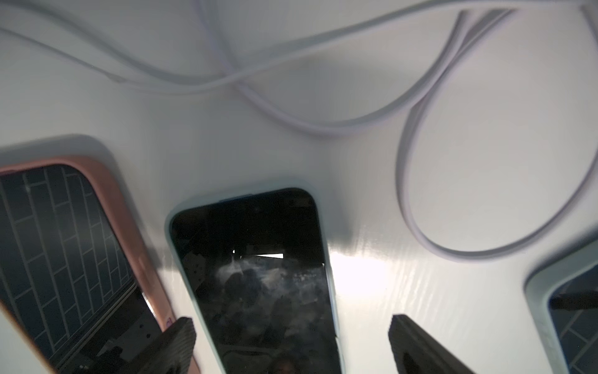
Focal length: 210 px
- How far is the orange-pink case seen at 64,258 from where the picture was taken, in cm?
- 9.4 cm
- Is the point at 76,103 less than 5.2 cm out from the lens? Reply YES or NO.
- NO
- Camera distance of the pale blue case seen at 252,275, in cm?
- 10.7 cm
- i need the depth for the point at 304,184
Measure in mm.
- 98 mm
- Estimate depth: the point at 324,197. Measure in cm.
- 10.0 cm
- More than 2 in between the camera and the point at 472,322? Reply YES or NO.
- YES
